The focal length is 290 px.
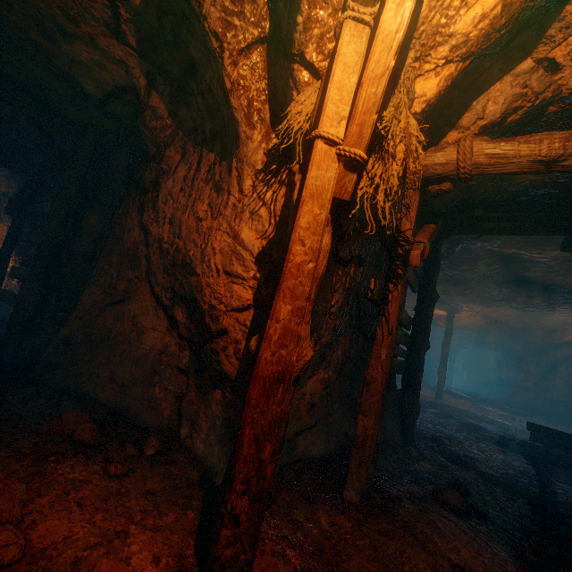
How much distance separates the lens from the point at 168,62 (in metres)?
3.64

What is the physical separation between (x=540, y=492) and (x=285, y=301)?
552 centimetres

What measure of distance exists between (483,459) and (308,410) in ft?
12.9

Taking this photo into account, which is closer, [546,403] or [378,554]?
[378,554]

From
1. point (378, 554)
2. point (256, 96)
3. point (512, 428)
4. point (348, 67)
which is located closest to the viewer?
point (348, 67)

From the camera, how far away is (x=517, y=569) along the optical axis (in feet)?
8.07

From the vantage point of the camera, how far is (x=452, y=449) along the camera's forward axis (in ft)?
18.2

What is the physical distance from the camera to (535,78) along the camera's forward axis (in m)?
2.71

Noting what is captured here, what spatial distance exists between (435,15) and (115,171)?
577 cm

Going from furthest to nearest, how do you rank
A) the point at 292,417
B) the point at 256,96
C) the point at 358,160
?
the point at 292,417, the point at 256,96, the point at 358,160

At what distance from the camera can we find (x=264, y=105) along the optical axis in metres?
3.02

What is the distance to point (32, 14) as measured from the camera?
344 cm

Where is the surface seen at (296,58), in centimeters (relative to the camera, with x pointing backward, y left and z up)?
(-242, -9, 193)

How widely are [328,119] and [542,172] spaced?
7.66ft

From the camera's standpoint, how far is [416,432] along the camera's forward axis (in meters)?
6.62

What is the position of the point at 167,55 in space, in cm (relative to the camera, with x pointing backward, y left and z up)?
(-355, 147, 286)

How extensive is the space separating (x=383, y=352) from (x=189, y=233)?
2772mm

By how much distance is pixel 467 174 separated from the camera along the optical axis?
10.0 feet

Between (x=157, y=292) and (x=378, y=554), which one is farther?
(x=157, y=292)

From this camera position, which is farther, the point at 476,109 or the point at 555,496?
the point at 555,496

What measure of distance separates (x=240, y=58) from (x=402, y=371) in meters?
5.11

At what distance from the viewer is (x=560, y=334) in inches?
607

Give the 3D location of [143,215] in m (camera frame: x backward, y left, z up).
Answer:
(-4.38, 2.18, 1.08)
